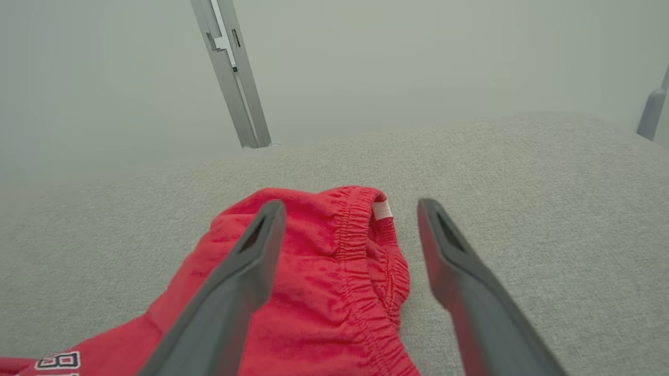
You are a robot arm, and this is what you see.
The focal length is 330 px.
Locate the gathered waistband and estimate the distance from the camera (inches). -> 373,257, 8.3 inches
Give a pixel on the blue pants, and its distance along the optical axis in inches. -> I can't see the blue pants here.
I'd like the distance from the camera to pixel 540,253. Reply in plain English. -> From where the picture was taken, pixel 540,253 is about 9.3 inches away.
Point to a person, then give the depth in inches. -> I can't answer that: there isn't a person in the photo.
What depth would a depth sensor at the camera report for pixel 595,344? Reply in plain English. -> Pixel 595,344 has a depth from the camera of 7.1 inches.
